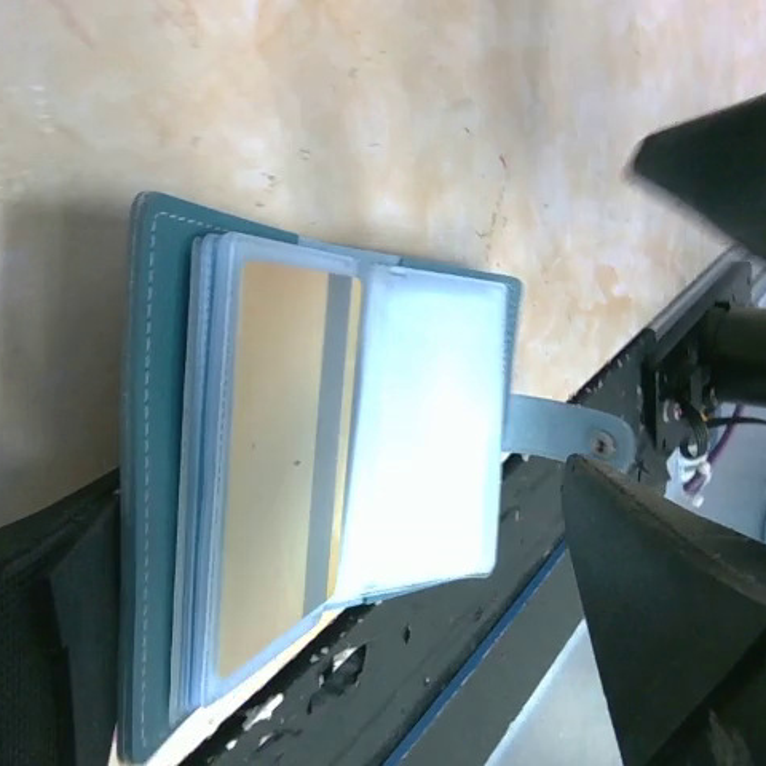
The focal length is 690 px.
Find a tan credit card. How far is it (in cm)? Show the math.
Position in the image: (299, 315)
Edges: (274, 641), (301, 268)
Size in the image = sqrt((301 - 274)^2 + (641 - 268)^2) = 374 px
Real size ≈ 8.4 cm
Distance from the camera = focal length * real size / size in the image = 690 * 8.4 / 374 = 15.5 cm
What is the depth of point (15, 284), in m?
0.126
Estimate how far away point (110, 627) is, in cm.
11.9
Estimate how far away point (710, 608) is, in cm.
8.4
